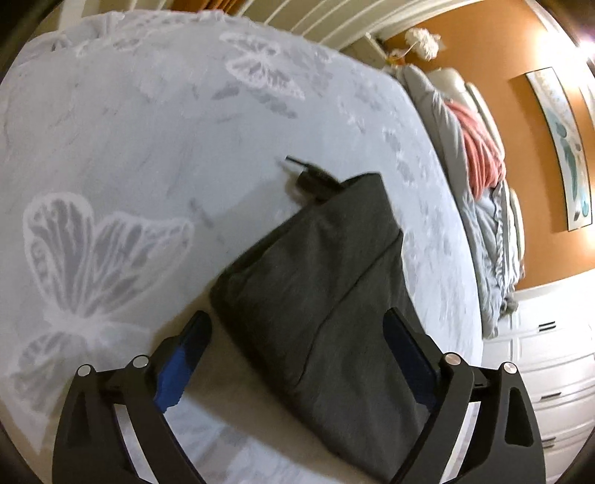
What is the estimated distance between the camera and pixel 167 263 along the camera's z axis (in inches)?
3.84

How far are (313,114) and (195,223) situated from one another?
0.557 ft

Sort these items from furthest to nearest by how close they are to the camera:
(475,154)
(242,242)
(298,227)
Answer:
(475,154) > (298,227) > (242,242)

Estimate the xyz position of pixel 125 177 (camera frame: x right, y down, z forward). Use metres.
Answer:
(-0.086, -0.037, 0.087)

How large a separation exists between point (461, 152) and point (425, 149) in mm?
366

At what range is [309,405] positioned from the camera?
0.12 m

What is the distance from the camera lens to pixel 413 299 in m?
0.28

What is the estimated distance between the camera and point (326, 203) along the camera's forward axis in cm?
16.9

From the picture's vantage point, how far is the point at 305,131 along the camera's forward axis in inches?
7.43

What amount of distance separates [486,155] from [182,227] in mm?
1333

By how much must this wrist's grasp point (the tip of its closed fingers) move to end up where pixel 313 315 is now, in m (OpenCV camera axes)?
(0.010, 0.006, 0.010)

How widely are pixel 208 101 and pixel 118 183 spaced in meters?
0.09

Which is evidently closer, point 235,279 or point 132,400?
point 132,400

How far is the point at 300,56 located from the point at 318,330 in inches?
12.54

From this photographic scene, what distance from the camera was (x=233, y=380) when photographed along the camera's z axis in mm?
107

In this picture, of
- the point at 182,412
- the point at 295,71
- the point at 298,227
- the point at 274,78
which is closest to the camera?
the point at 182,412

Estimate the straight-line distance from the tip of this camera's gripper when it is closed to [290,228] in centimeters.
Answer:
5.3

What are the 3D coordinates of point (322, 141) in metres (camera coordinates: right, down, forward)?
(0.023, -0.104, 0.203)

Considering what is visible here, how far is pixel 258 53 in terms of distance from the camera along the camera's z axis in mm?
171

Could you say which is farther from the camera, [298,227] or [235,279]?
[298,227]

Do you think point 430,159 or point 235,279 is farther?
point 430,159

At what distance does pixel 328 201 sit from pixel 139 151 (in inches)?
5.24

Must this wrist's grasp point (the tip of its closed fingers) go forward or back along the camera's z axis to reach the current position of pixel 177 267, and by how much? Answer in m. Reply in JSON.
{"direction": "back", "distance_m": 0.030}

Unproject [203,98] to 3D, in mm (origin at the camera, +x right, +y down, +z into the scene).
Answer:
(-65, -103, 124)

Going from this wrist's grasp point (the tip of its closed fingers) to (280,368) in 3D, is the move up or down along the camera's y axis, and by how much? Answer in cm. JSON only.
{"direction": "down", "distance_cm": 3.2}

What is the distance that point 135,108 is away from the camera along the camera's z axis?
0.297ft

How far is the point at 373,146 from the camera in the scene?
0.950ft
